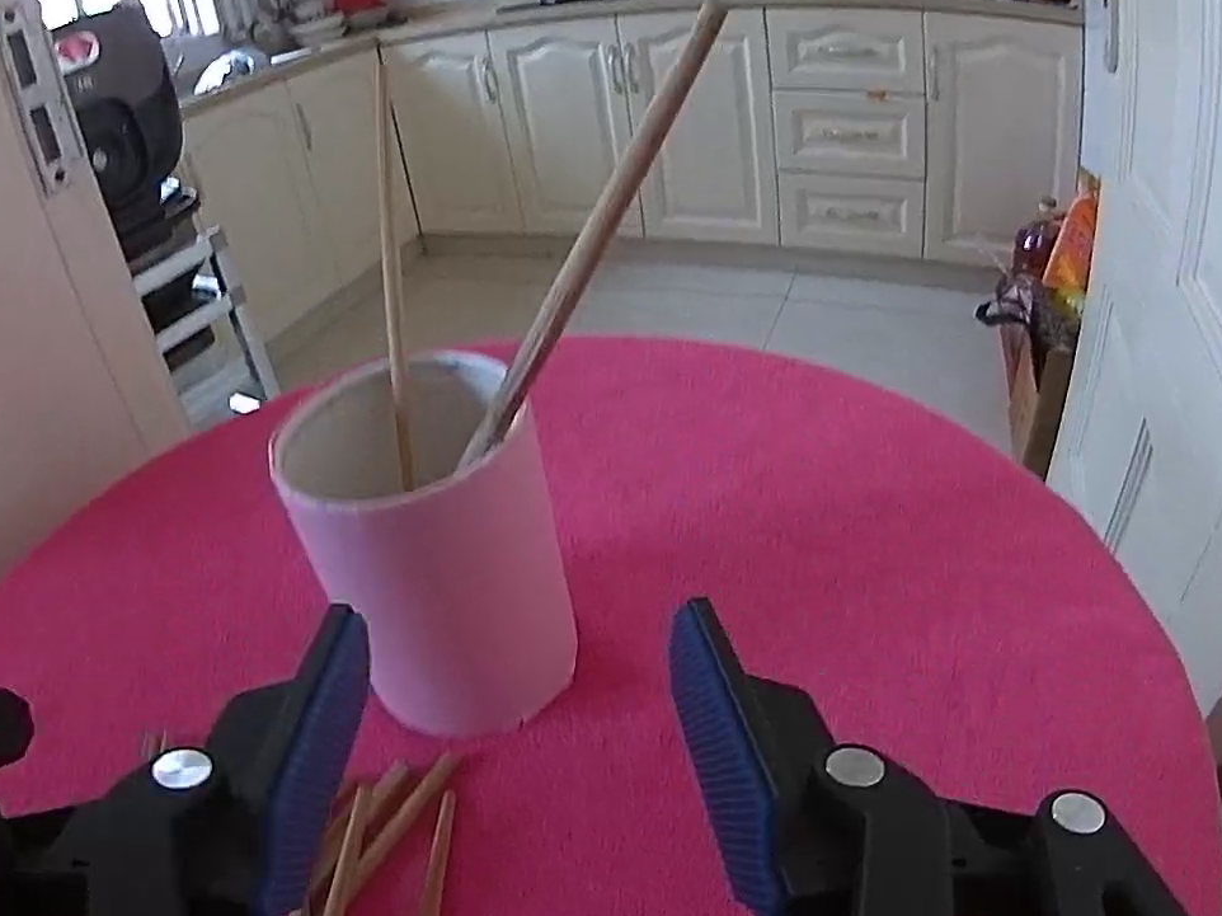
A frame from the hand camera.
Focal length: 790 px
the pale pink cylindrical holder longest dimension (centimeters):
13
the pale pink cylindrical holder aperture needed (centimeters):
7
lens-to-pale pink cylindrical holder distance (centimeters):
21
